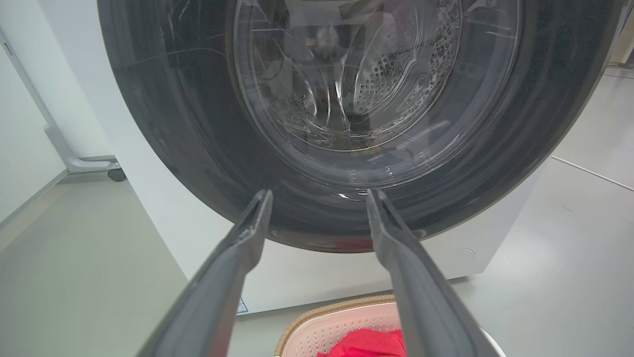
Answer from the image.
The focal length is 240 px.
**Question:** I'd like the distance from the camera to the spot at pixel [288, 226]. Tell me briefly.
**Answer:** That's 33.5cm.

**Question:** Estimate the camera's range to the spot at pixel [458, 260]. Tell me briefly.
**Answer:** 50.7cm, roughly.

**Question:** Tell me: the spot at pixel [146, 253] or the spot at pixel [493, 189], which is nearer the camera? Tell me briefly.
**Answer:** The spot at pixel [493, 189], it seems.

**Question:** Work out how far the spot at pixel [353, 162] is from the camera's viewpoint. Tell me briefly.
**Answer:** Close to 34.0cm.

**Question:** Measure the straight-line distance from the spot at pixel [164, 30] to the spot at pixel [493, 189]. Tell me briefly.
**Answer:** That's roughly 42.8cm.

**Question:** what depth is the spot at pixel [164, 30] at
Tell me briefly.
**Answer:** Close to 19.2cm.

